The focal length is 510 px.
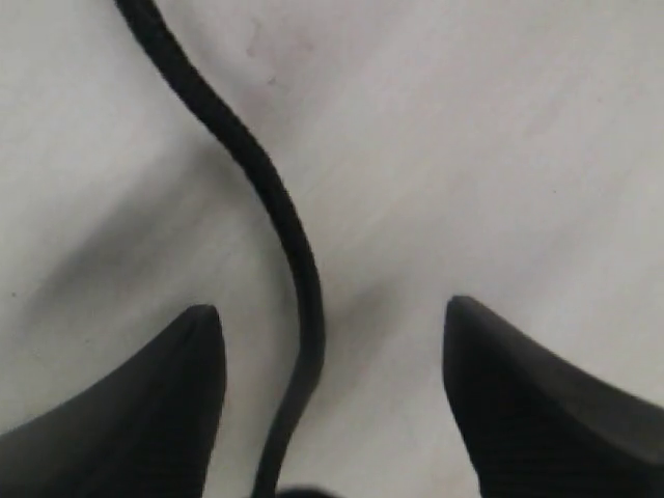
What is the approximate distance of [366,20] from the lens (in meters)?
0.120

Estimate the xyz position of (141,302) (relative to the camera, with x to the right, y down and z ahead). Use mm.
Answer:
(-49, 20, 134)

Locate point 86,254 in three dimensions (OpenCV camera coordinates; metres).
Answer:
(-0.060, 0.007, 0.127)

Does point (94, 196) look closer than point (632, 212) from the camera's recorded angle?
Yes

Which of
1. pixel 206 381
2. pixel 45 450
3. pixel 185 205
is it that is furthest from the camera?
pixel 185 205

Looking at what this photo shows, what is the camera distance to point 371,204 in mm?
138

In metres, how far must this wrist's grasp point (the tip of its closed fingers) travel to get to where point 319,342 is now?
0.027

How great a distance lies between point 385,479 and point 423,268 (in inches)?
3.09

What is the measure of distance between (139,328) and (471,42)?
0.371 feet

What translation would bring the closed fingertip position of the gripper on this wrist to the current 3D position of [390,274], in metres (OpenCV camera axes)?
(0.016, -0.018, 0.027)

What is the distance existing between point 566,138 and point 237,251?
95mm

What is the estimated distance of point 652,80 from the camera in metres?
0.141

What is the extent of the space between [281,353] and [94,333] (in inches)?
1.98

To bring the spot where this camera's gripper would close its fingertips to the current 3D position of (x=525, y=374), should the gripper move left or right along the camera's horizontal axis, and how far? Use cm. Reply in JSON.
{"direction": "right", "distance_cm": 2.9}

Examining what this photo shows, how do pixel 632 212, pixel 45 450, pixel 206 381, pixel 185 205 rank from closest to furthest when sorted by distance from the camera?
pixel 45 450 → pixel 206 381 → pixel 185 205 → pixel 632 212

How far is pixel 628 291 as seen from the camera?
0.166m

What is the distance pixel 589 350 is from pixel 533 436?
0.114 m

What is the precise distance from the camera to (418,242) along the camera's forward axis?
0.145 meters

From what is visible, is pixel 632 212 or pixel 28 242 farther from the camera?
pixel 632 212

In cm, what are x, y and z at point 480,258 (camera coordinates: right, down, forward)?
(4.4, 1.0, 15.1)

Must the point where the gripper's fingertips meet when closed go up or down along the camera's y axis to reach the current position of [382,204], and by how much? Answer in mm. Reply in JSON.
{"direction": "up", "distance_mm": 38}

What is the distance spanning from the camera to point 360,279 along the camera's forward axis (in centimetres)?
14.5

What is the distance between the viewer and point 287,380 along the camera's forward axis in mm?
152

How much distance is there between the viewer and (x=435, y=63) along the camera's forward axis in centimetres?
12.7

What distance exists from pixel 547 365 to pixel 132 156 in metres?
0.098

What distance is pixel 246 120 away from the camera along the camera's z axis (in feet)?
0.405

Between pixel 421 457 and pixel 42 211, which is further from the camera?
pixel 421 457
